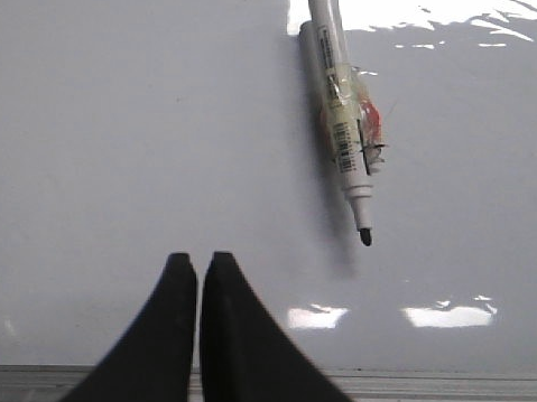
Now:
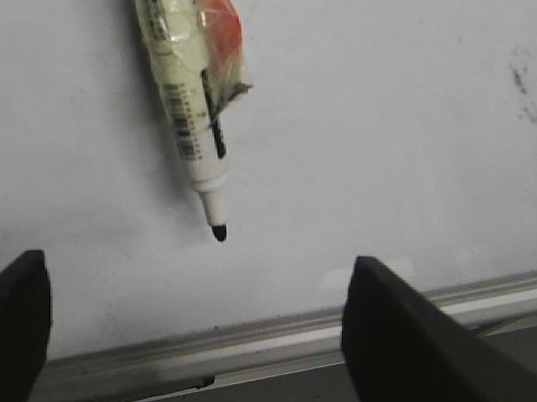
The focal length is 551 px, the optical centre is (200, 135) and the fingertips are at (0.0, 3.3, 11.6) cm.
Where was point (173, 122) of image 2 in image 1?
[338, 148]
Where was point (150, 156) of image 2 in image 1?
[316, 200]
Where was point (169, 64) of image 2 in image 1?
[339, 112]
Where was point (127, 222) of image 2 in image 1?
[295, 247]
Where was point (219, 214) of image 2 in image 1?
[365, 218]
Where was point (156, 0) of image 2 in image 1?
[334, 78]
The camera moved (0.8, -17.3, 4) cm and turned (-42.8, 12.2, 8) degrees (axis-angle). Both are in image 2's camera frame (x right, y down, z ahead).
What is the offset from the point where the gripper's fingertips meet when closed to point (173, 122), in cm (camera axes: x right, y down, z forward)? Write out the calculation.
Match in image 1: (338, 148)
Lens distortion: small
Corrected for the turn = (338, 148) rotated by (42.8, -12.2, -8) degrees = (202, -362)
Disparity in y = -362 − 122 = -484 px
Pixels from centre = -362 − 135 = -497 px
Depth = (focal length × move down − pixels from centre × move ahead) ÷ disparity = (551 × (-17.3) − (-497) × 4) ÷ (-484) = (-9532.3 − (-1988)) ÷ (-484) = -7544.3 ÷ (-484) = 15.6 cm
Right of the camera = (x − centre x) × depth ÷ focal length = (173 − 200) × 15.6 ÷ 551 = -0.8 cm
Down from the camera = (y − centre y) × depth ÷ focal length = (122 − 135) × 15.6 ÷ 551 = -0.4 cm
Offset = (right, down, depth) − fingertips = (-0.8, -0.4, 15.6) − (0.0, 3.3, 11.6) = (-0.8, -3.7, 4.0) cm
Between the fingers? no
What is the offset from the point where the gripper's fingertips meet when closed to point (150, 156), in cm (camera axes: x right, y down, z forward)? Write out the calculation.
Match in image 1: (316, 200)
Lens distortion: small
Corrected for the turn = (316, 200) rotated by (42.8, -12.2, -8) degrees = (179, -276)
Disparity in y = -276 − 156 = -432 px
Pixels from centre = -276 − 135 = -411 px
Depth = (focal length × move down − pixels from centre × move ahead) ÷ disparity = (551 × (-17.3) − (-411) × 4) ÷ (-432) = (-9532.3 − (-1644)) ÷ (-432) = -7888.3 ÷ (-432) = 18.3 cm
Right of the camera = (x − centre x) × depth ÷ focal length = (150 − 200) × 18.3 ÷ 551 = -1.7 cm
Down from the camera = (y − centre y) × depth ÷ focal length = (156 − 135) × 18.3 ÷ 551 = 0.7 cm
Offset = (right, down, depth) − fingertips = (-1.7, 0.7, 18.3) − (0.0, 3.3, 11.6) = (-1.7, -2.6, 6.7) cm
Between the fingers? no
